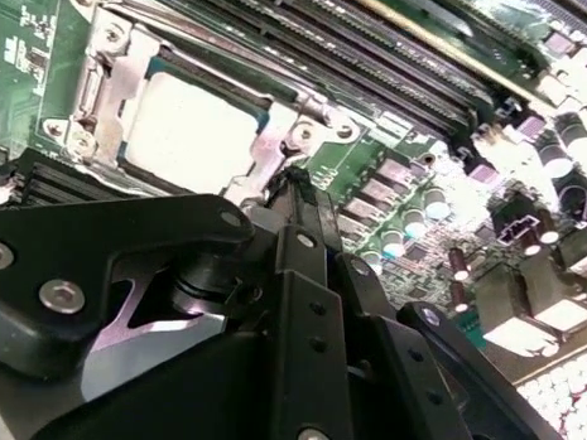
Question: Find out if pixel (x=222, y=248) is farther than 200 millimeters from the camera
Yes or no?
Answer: No.

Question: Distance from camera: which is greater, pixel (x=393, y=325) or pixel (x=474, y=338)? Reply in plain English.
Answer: Depth comparison of pixel (x=393, y=325) and pixel (x=474, y=338): the farther is pixel (x=474, y=338).

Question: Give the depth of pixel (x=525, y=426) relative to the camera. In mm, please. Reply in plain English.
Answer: The scene depth at pixel (x=525, y=426) is 97 millimeters.

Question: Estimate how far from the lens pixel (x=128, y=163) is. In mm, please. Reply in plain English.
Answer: Seen from the camera, pixel (x=128, y=163) lies at a depth of 191 millimeters.

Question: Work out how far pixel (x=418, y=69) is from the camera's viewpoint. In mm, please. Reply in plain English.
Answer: The range from the camera to pixel (x=418, y=69) is 158 millimeters.

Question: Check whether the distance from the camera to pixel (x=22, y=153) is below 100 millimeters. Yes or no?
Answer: No.

